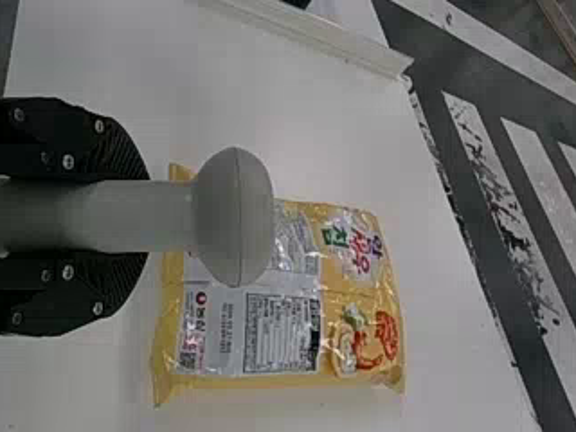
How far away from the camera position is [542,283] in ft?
7.620

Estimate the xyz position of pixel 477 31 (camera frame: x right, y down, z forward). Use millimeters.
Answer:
(1829, -1785, 3834)

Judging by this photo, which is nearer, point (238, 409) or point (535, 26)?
point (238, 409)

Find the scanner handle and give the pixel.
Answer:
[98,216]

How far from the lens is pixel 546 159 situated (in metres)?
3.302

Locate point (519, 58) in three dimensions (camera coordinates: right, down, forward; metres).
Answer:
(2.442, -1.670, 4.221)

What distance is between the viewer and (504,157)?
2832 millimetres

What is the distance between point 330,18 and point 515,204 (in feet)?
7.706

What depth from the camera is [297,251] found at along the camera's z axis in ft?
1.110

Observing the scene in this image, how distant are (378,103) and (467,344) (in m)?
0.390

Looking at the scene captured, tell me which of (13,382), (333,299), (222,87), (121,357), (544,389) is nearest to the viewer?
(13,382)

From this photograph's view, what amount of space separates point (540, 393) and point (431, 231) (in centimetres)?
178.8

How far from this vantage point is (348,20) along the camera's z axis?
29.66 inches

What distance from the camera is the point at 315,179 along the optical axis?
0.491 m

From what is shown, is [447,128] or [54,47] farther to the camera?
[447,128]

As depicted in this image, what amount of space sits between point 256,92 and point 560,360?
2310 mm

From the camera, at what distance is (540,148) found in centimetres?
333.3

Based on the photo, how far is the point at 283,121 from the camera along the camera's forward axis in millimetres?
505
